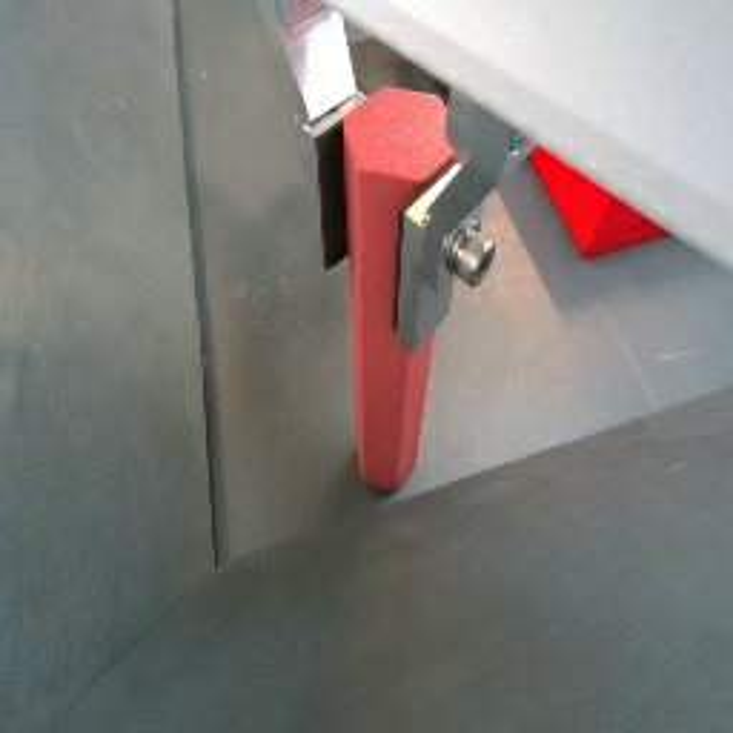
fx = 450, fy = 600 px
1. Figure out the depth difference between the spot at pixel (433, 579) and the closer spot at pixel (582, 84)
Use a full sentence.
The distance from the camera to the spot at pixel (433, 579) minus the distance to the spot at pixel (582, 84) comes out to 10.2 cm.
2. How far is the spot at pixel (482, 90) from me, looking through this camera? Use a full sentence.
The spot at pixel (482, 90) lies at roughly 7.2 cm from the camera.
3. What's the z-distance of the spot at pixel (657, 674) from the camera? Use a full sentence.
From where the picture was taken, the spot at pixel (657, 674) is about 11.0 cm away.
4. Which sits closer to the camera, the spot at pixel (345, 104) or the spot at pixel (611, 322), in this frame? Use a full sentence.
Of the spot at pixel (345, 104) and the spot at pixel (611, 322), the one in front from the camera's view is the spot at pixel (345, 104).
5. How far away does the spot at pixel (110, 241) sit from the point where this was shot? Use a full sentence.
Looking through the camera, the spot at pixel (110, 241) is about 24.9 cm away.
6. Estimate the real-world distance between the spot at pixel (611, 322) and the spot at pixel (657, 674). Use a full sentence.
The spot at pixel (611, 322) and the spot at pixel (657, 674) sit about 20.5 cm from each other.
